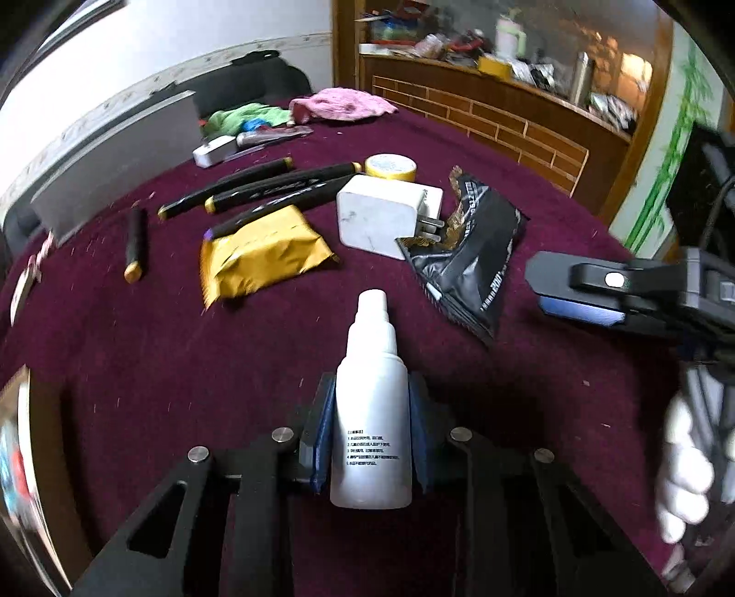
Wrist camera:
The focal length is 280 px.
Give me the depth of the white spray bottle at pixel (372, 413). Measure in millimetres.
91mm
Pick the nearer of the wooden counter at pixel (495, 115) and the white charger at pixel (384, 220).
The white charger
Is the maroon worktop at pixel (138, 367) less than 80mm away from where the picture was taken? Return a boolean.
False
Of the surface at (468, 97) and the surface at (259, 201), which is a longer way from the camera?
The surface at (468, 97)
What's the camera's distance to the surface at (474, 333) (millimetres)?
136mm
